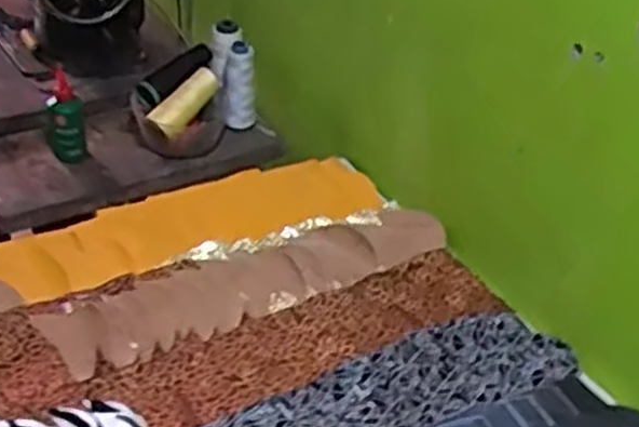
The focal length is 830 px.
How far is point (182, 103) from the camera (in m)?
1.048
